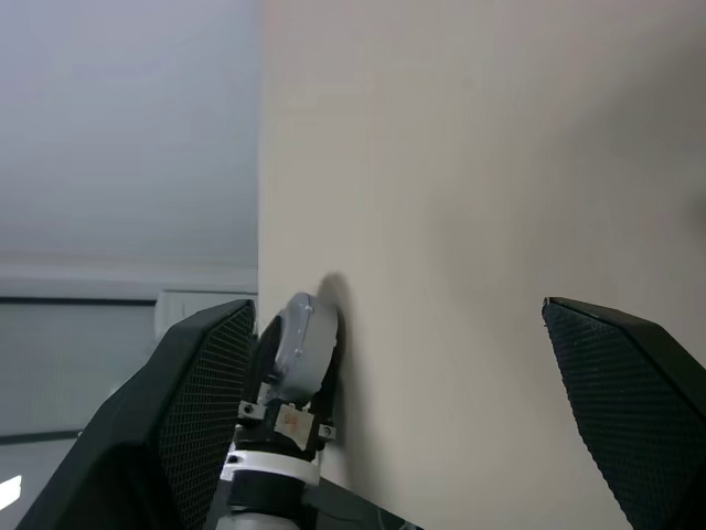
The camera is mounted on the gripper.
<question>Please determine how far apart the spot at (278,423) and the spot at (627,329) are.
a: 2.1 in b: 9.3 in c: 4.4 in d: 1.0 in</question>
<answer>b: 9.3 in</answer>
<question>Quick check: how far is the spot at (393,507) from the spot at (287,443)?
a: 1.7 in b: 2.9 in c: 1.0 in d: 5.0 in</question>
<answer>b: 2.9 in</answer>
<question>Please report the distance between the lens and the spot at (393,507).
a: 21.3 in b: 9.5 in c: 14.3 in d: 6.4 in</question>
<answer>b: 9.5 in</answer>
<question>whether the spot at (241,332) is farther from the viewer than the spot at (278,423)
a: Yes b: No</question>
<answer>b: No</answer>
<question>How far off is the spot at (222,414) from whoever took this picture?
a: 0.7 in b: 3.1 in c: 1.5 in d: 0.4 in</question>
<answer>b: 3.1 in</answer>
<question>What depth would a depth sensor at the camera report for the spot at (210,421)?
a: 1.4 in b: 0.7 in c: 2.8 in d: 0.3 in</question>
<answer>c: 2.8 in</answer>
<question>From the camera, how far is the spot at (287,443)?
a: 4.9 in b: 10.6 in c: 7.2 in</question>
<answer>b: 10.6 in</answer>
